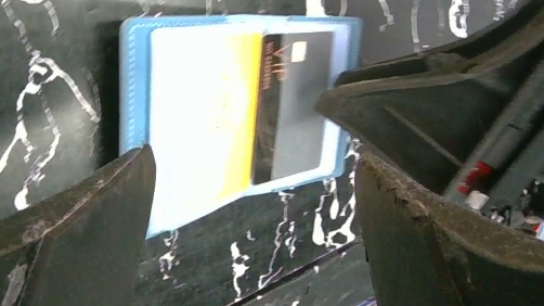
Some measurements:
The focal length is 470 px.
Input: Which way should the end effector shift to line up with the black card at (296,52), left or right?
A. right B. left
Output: A.
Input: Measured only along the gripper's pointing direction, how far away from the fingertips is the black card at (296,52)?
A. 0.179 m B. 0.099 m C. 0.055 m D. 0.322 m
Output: B.
